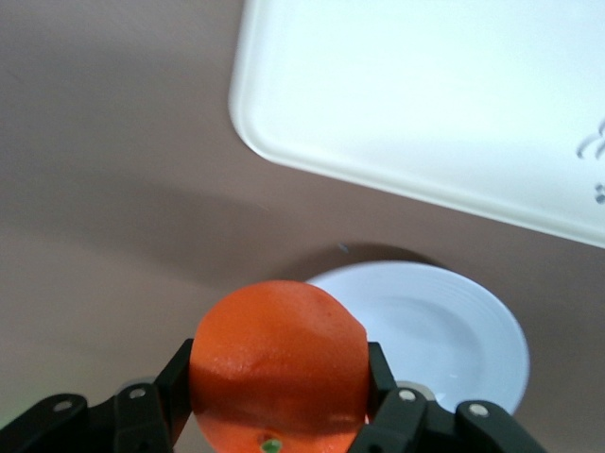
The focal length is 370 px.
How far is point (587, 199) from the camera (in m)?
0.255
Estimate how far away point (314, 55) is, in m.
0.229
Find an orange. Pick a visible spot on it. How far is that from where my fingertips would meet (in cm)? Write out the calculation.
Where the fingertips would meet: at (282, 368), depth ≈ 16.4 cm
Orange: at (279, 362), depth ≈ 11.9 cm
Ahead = object depth - fingertip depth = 11.9 - 16.4 = -4.5 cm
Right of the fingertips ≈ 0.2 cm
Down from the fingertips ≈ -1.9 cm
Total distance = √(ahead² + right² + down²) = √((-4.5)² + 0.2² + (-1.9)²) = 4.9 cm
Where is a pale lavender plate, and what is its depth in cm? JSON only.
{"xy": [444, 330], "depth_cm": 29.8}
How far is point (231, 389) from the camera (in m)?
0.121
